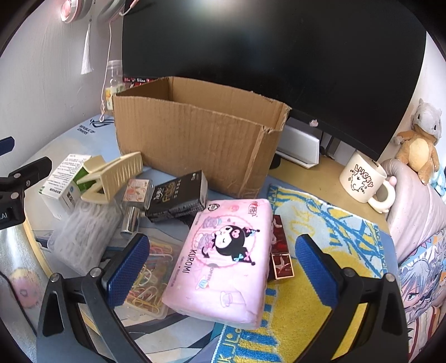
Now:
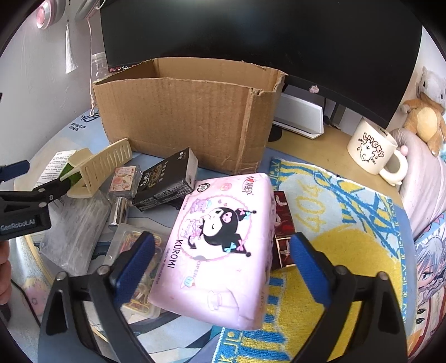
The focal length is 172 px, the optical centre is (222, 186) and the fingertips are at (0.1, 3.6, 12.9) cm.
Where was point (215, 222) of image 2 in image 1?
[226, 237]
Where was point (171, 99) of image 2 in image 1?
[191, 125]
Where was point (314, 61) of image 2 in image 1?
[316, 97]
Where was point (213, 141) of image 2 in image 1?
[223, 166]
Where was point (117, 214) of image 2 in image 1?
[129, 223]
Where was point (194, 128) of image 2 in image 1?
[208, 153]
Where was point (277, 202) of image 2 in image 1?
[274, 224]
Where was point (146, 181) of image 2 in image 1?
[159, 196]
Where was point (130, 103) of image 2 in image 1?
[149, 121]
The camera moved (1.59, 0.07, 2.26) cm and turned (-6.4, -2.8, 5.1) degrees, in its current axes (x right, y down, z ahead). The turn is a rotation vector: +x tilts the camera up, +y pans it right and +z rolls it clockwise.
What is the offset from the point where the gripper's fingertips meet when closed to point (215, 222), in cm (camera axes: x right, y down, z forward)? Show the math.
Match in image 1: (226, 237)
Lens distortion: small
With the camera's turn undone = (226, 237) rotated by (6.4, 2.8, -5.1) degrees = (238, 216)
Shift in x = 238 − 215 = 23 px
Pixels from centre = 238 − 222 = 16 px
Depth = (focal length × move right − pixels from centre × move ahead) ÷ shift = (172 × 1.59 − 16 × 2.26) ÷ 23 = (273.48 − 36.16) ÷ 23 = 237.32 ÷ 23 = 10.3 cm
Right of the camera = (x − centre x) × depth ÷ focal length = (215 − 222) × 10.3 ÷ 172 = -0.4 cm
Down from the camera = (y − centre y) × depth ÷ focal length = (222 − 186) × 10.3 ÷ 172 = 2.2 cm
Offset = (right, down, depth) − fingertips = (-0.4, 2.2, 10.3) − (0.1, 3.6, 12.9) = (-0.5, -1.4, -2.6) cm
Would the fingertips close on that exact spot? no
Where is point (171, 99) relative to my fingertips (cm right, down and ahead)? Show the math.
Match in image 1: (191, 125)
Lens distortion: too large to triangulate
Depth ≈ 13.7 cm
Right of the camera ≈ -4.5 cm
Down from the camera ≈ -7.8 cm
Offset = (right, down, depth) − fingertips = (-4.5, -7.8, 13.7) − (0.1, 3.6, 12.9) = (-4.6, -11.4, 0.8) cm
Would the fingertips close on that exact spot? no
